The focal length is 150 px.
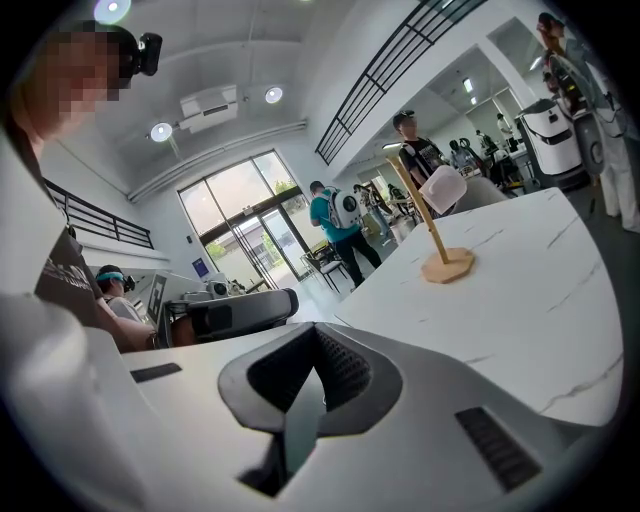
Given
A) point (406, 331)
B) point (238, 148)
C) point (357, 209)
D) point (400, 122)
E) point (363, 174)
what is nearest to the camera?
point (406, 331)

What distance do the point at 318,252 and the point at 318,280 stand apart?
0.86 metres

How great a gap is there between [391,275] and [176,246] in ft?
15.14

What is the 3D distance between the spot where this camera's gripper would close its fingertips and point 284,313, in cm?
2.7

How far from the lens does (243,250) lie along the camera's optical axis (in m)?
3.91

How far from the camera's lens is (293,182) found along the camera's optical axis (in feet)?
15.16

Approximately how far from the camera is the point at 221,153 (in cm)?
346.8

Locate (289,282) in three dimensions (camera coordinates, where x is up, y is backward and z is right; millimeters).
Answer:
(-932, -4352, -811)

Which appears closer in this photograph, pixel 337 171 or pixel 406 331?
pixel 406 331

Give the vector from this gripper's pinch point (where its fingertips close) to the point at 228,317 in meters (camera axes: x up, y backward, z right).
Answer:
(-0.002, -0.002, -0.066)

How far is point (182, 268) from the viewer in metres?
3.06

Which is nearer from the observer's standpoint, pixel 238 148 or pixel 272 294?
pixel 272 294

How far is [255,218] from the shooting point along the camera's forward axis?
13.592 ft

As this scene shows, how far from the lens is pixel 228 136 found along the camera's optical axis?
3.26 m

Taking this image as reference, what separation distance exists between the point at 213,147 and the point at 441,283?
5070 mm

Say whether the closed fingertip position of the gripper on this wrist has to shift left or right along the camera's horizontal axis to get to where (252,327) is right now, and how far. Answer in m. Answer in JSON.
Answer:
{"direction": "left", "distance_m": 0.047}

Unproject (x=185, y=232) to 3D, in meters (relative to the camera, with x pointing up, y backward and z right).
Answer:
(0.478, -3.167, -3.405)

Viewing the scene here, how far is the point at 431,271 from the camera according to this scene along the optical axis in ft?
1.24

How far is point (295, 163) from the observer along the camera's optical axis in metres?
4.47

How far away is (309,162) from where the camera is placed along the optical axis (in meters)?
4.64

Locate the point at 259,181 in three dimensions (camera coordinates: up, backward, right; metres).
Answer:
(2.128, -4.219, -1.757)

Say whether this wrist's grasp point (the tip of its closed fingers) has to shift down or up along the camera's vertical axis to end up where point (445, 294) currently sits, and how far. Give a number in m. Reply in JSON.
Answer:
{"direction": "down", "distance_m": 0.052}

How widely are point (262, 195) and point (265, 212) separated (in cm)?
53.9

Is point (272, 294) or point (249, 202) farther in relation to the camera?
point (249, 202)

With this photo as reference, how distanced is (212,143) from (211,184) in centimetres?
116.0

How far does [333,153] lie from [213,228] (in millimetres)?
4264

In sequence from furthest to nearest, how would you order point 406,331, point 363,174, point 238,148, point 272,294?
point 363,174
point 238,148
point 406,331
point 272,294
